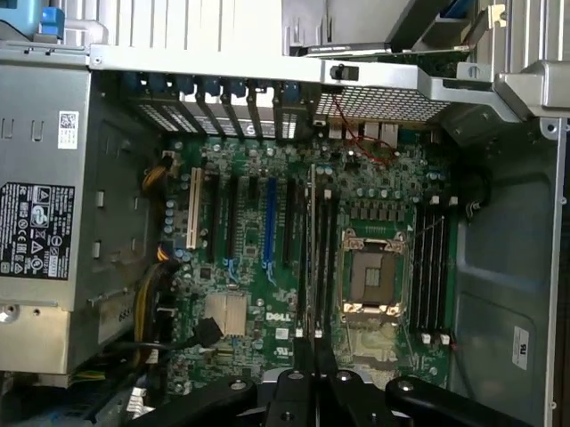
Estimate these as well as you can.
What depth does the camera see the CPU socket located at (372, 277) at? Depth: 0.385 meters.
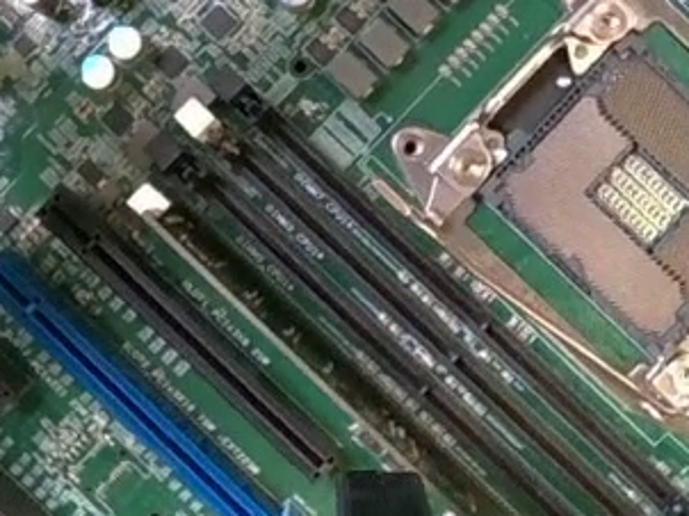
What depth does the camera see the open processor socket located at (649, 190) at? Depth: 0.214 meters.
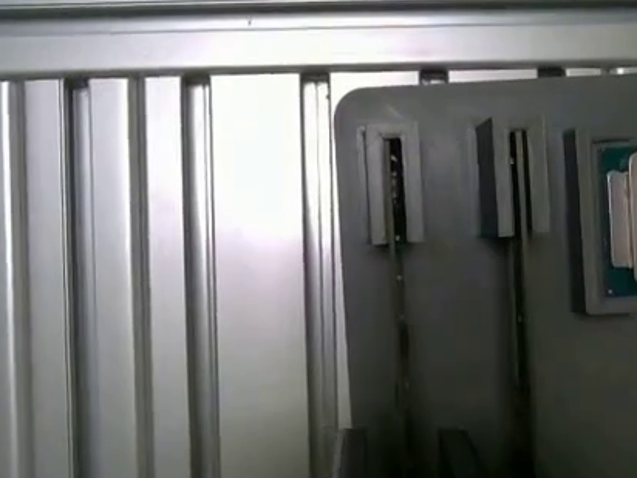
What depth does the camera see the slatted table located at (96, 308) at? Depth: 0.211 meters.
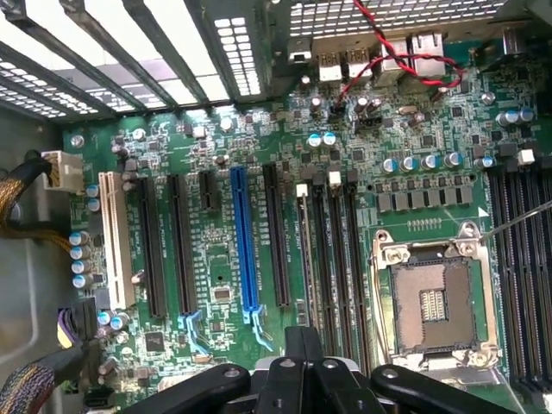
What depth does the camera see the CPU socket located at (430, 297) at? Depth: 0.219 meters.
